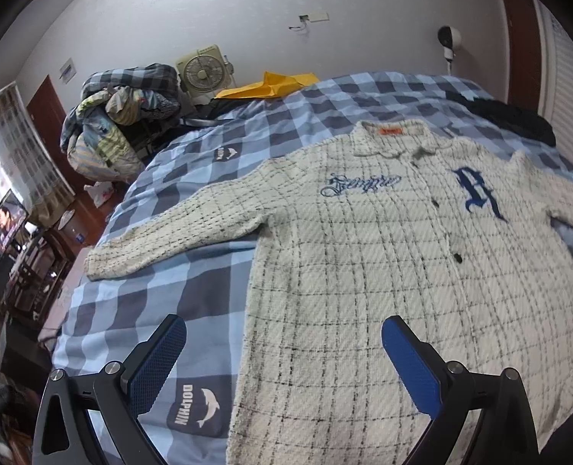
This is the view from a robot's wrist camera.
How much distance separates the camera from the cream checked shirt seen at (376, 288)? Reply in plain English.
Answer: It's 0.249 m away.
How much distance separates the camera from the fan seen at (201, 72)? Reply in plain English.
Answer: It's 1.425 m away.
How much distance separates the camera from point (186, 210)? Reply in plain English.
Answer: It's 0.449 m away.
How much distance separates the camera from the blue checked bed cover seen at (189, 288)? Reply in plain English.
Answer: It's 0.314 m away.
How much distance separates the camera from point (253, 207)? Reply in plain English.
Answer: It's 0.387 m away.
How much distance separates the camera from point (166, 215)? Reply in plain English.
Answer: It's 0.458 m away.
